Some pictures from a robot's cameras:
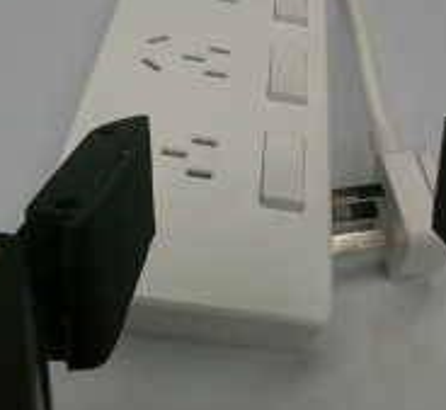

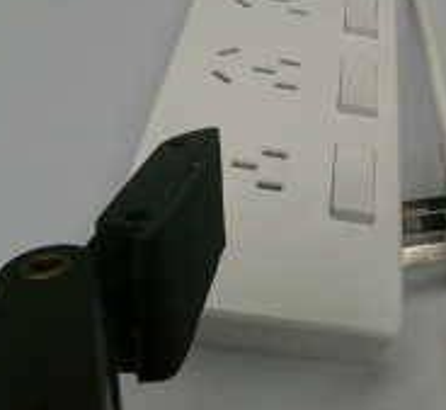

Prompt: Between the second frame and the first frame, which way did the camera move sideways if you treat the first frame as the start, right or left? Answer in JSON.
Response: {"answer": "left"}

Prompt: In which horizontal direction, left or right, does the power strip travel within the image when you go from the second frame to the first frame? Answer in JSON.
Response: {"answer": "left"}

